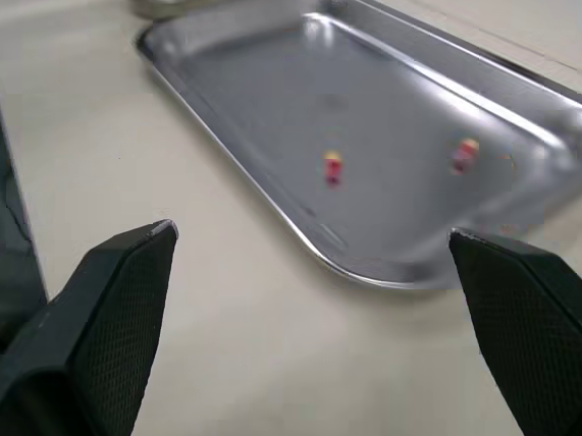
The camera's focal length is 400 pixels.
The spot at (351, 104) has a depth from the camera of 0.29 m.
Seen from the camera, of the spot at (122, 267) and the spot at (403, 79) the further one is the spot at (403, 79).
Of the two, the spot at (266, 422) and the spot at (548, 373), the one nearest the camera is the spot at (548, 373).
Along the camera's viewing axis, the spot at (280, 403) is 0.15 m out.
Measured in 3D, the distance from the spot at (280, 403) to the spot at (548, 373) is 0.10 m.
The spot at (364, 376) is at a depth of 0.15 m.
